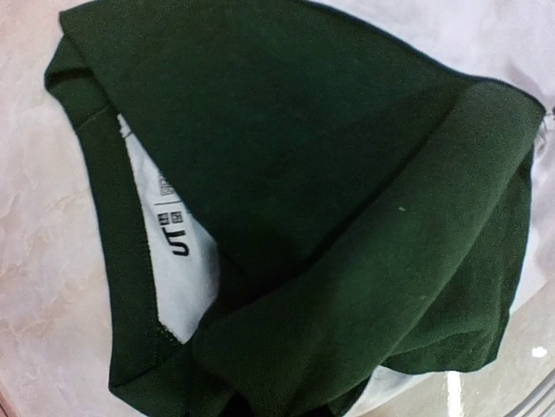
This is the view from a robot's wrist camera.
<question>In this picture, how far from the camera is the spot at pixel (226, 126)? (in millimetres) Leave out the unit.</question>
<answer>121</answer>
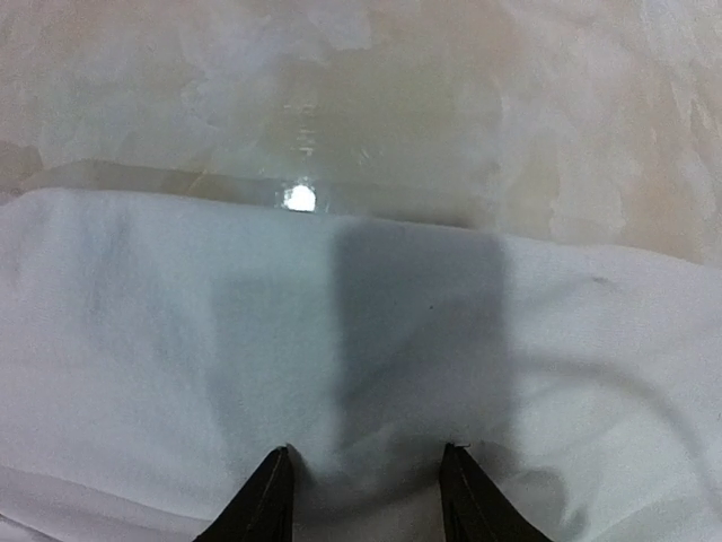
<question>In this picture, how far from the camera is the spot at pixel (676, 348)? (in millimetres) Leave out the unit.</question>
<answer>95</answer>
